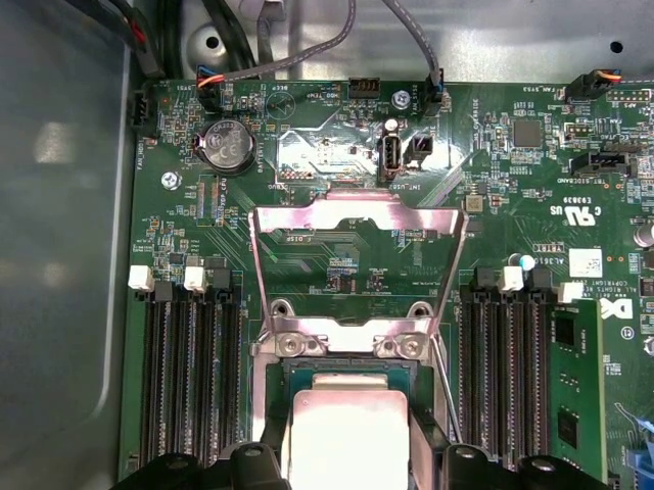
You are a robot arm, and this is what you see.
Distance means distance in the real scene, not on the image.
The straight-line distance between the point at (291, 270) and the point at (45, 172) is 8.8 cm.
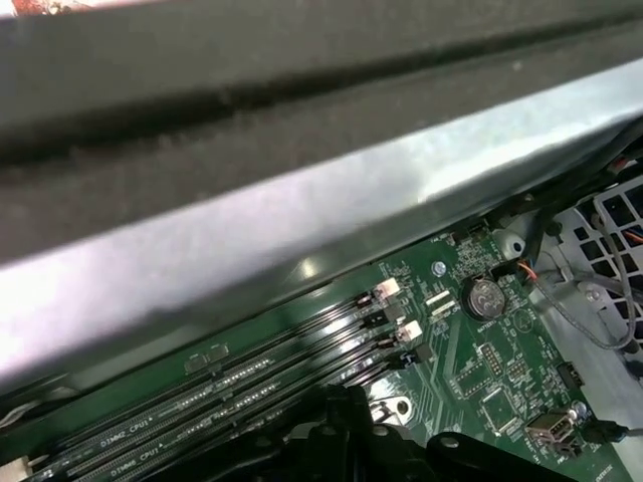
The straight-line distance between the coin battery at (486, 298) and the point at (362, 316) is 6.6 cm.
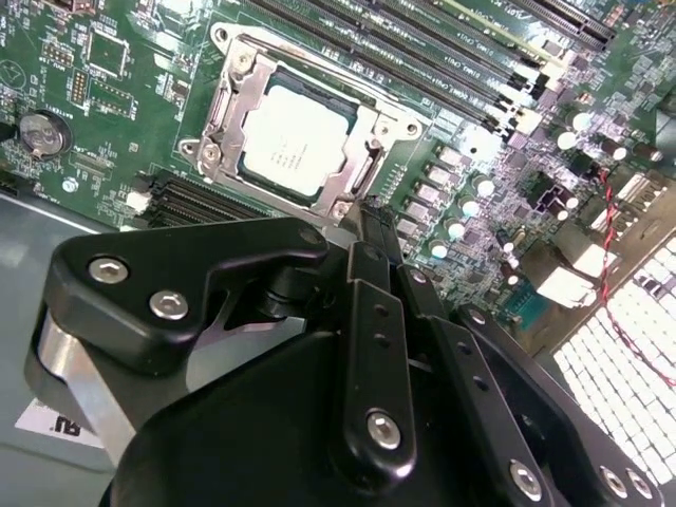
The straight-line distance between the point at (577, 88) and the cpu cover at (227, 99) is 15.7 cm.
